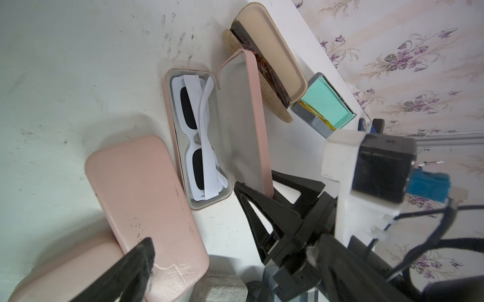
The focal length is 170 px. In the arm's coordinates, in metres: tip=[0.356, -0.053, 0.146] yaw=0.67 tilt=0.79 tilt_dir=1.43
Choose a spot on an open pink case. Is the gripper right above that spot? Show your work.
Open pink case: at (210, 203)
Where the gripper would land: (179, 201)
Offset right in the picture ≈ 0.046 m
Offset up in the picture ≈ -0.012 m
Picture right, in the arm's axes = (cos(yaw), sin(yaw)) = (cos(0.67), sin(0.67)) = (0.784, 0.621)
Picture up, in the arm's axes = (-sin(yaw), cos(yaw)) = (-0.621, 0.784)
Move = offset right × picture right + offset up × picture up = 0.046 × (0.784, 0.621) + (-0.012) × (-0.621, 0.784) = (0.044, 0.019) m
Target = tip + move = (0.356, -0.053) + (0.044, 0.019) = (0.400, -0.034) m
Distance to move = √(0.044² + 0.019²) = 0.048 m
Lined up (within 0.02 m)? 0.048 ≥ 0.02, so no
